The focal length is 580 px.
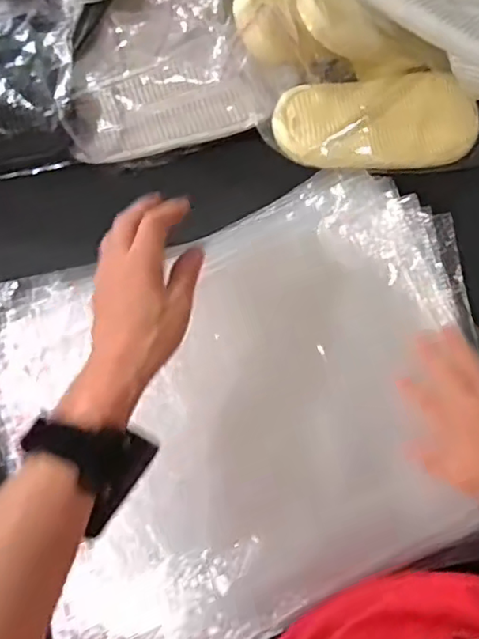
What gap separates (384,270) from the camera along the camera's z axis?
1.797 ft

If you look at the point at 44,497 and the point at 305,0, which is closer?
the point at 44,497

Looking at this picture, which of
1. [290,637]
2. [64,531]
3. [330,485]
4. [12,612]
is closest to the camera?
[12,612]

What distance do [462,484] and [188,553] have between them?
22.8 cm

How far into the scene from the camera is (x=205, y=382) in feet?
1.833

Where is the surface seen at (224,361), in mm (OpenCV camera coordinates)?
(-12, 36, 563)

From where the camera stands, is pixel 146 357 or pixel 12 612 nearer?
pixel 12 612

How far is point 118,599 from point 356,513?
0.194 metres

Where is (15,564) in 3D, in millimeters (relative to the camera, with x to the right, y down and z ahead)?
(-103, 111, 317)

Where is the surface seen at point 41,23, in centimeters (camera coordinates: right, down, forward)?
(-20.7, -31.0, 59.6)

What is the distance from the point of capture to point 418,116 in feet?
1.966

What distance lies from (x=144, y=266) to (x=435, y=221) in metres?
0.298

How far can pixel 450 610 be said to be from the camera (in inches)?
16.87

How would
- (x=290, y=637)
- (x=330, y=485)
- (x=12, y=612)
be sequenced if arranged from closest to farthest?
1. (x=12, y=612)
2. (x=290, y=637)
3. (x=330, y=485)

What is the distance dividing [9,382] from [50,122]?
0.241m

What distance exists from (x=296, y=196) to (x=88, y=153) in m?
0.226

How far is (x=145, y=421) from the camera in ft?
1.796

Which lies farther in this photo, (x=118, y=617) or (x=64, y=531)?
(x=118, y=617)

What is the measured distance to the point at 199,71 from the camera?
23.29 inches

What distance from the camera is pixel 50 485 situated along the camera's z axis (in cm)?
34.2

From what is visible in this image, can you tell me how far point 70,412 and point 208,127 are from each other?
366 millimetres

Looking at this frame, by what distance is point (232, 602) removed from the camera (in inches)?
20.09

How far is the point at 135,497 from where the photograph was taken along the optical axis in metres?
0.533
